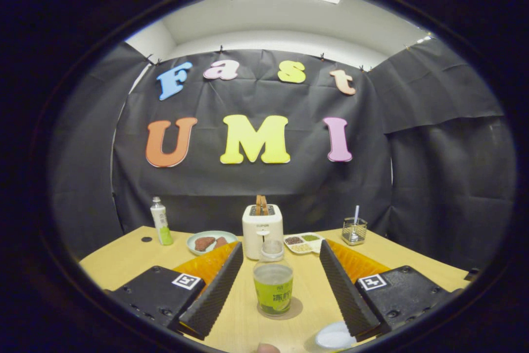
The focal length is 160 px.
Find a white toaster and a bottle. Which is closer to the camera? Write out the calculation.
White toaster: at (262, 226), depth ≈ 41.3 cm
Bottle: at (273, 268), depth ≈ 17.3 cm
Depths: 17.3 < 41.3
Answer: bottle
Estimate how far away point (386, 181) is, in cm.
86.8
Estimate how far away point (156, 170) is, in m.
0.56
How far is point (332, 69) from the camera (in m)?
0.83
